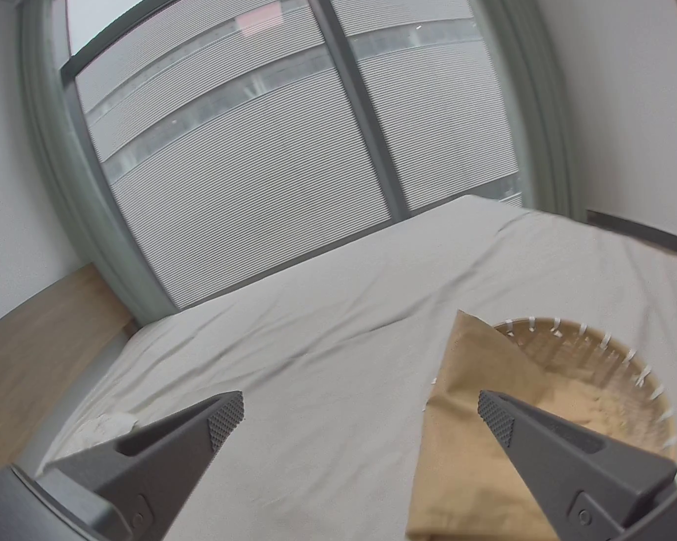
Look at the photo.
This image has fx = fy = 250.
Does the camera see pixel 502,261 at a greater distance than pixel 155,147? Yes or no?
No
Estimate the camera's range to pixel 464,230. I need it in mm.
788 millimetres
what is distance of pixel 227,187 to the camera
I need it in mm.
1172 millimetres
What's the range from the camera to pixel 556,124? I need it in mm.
877 millimetres
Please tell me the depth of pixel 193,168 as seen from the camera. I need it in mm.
1121 millimetres
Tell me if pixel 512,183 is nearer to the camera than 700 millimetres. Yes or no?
No
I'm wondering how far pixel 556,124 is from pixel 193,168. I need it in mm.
1812 millimetres
